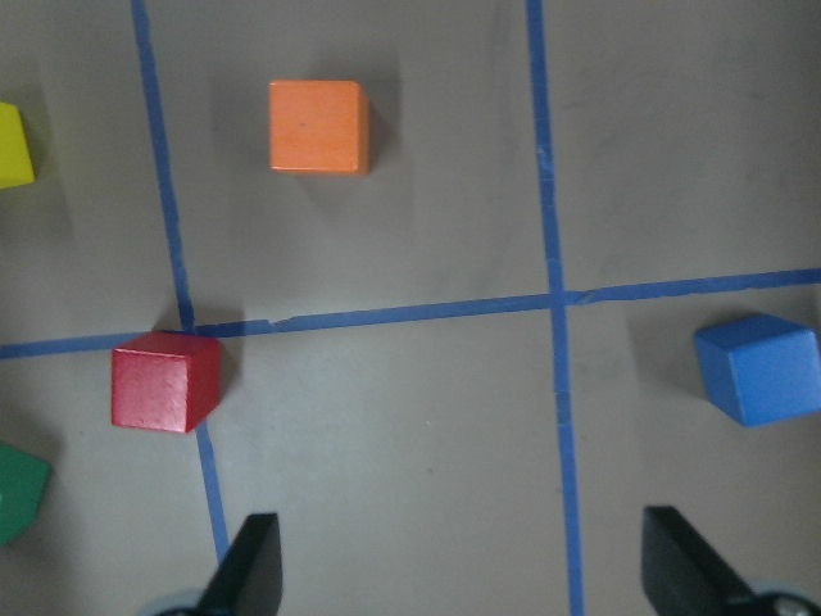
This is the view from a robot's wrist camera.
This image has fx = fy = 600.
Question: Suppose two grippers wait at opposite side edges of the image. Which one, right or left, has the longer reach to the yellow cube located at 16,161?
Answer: right

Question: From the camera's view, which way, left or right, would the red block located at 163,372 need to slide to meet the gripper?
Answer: right

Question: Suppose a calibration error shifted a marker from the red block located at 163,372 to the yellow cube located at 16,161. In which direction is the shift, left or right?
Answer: left

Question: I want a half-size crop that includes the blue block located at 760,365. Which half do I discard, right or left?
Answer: left

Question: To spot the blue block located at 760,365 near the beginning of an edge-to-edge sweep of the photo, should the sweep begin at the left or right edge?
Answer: right

